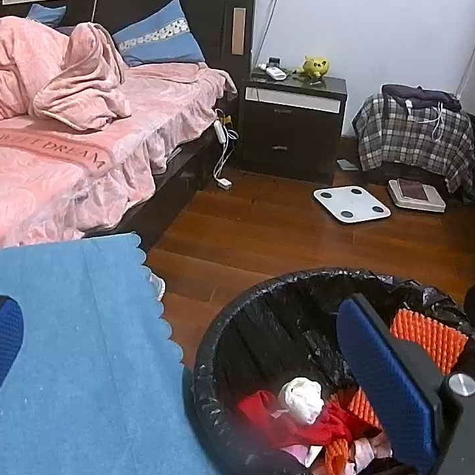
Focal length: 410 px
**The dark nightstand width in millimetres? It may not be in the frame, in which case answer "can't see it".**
500 mm

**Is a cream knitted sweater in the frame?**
no

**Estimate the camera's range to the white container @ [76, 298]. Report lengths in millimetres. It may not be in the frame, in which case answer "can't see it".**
can't see it

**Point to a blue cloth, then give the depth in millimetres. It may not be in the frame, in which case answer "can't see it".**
[46, 353], 413 mm

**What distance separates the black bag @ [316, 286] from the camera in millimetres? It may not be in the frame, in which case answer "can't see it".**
512 mm

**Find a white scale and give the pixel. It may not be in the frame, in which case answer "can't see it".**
[350, 203]

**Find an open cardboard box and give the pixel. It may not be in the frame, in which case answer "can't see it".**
can't see it

